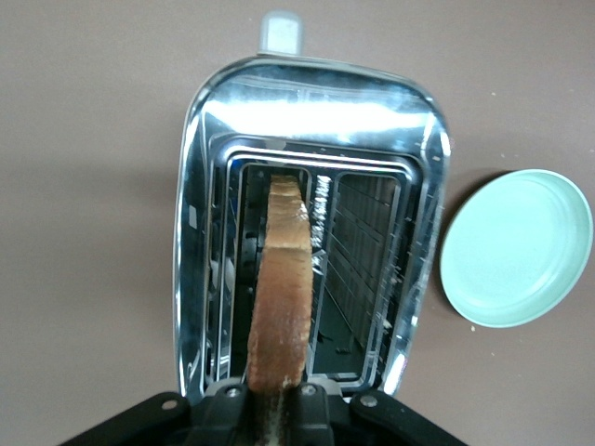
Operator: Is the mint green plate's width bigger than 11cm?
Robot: yes
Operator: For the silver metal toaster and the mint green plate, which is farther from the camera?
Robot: mint green plate
